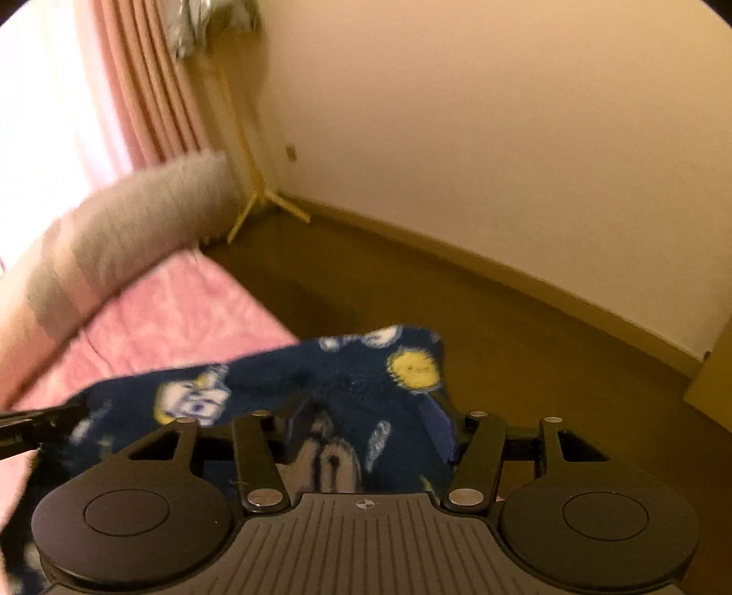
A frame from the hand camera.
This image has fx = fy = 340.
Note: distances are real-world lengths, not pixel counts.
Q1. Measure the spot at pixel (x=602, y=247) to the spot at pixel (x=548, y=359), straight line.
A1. 35.2 cm

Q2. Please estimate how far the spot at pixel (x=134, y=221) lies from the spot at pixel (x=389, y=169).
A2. 94.3 cm

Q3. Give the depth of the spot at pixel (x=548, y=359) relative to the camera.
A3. 85.8 cm

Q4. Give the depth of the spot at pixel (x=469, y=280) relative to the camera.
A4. 117.4 cm

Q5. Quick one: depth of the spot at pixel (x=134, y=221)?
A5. 42.3 cm

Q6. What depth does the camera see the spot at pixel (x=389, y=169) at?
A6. 115.5 cm

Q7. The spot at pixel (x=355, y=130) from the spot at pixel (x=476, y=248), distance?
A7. 61.9 cm

